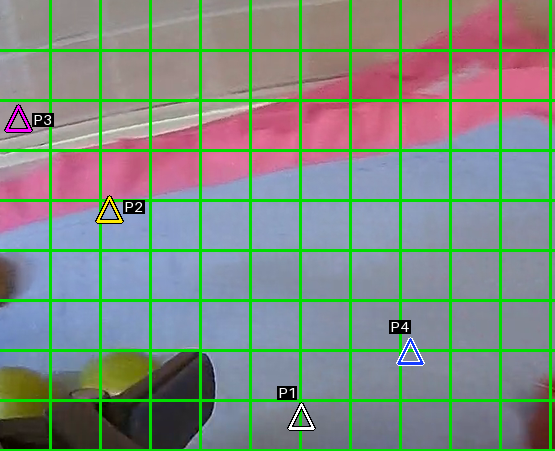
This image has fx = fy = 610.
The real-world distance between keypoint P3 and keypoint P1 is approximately 13.1 in.
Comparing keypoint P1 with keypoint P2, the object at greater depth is keypoint P2.
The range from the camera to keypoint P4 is 13.8 in.
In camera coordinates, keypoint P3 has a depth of 18.7 in.
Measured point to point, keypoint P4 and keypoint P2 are 9.7 in apart.
